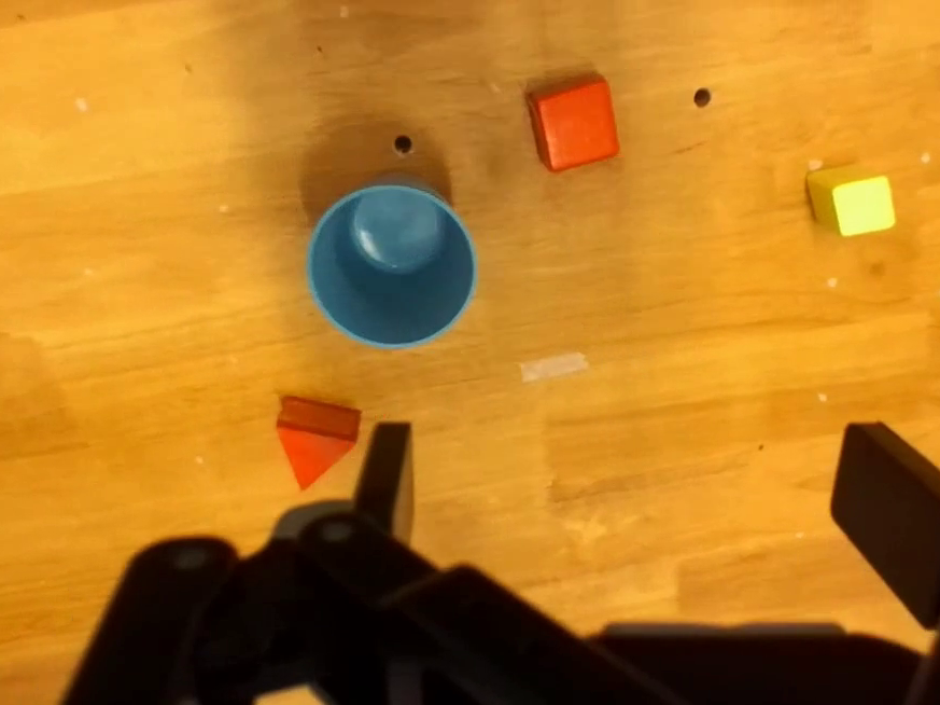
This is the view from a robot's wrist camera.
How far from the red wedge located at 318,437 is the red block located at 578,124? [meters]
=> 0.236
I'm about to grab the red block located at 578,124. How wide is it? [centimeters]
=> 4.3
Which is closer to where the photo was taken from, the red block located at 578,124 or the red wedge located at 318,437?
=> red block
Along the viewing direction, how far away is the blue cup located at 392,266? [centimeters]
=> 46.9
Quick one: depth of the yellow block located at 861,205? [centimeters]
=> 44.4
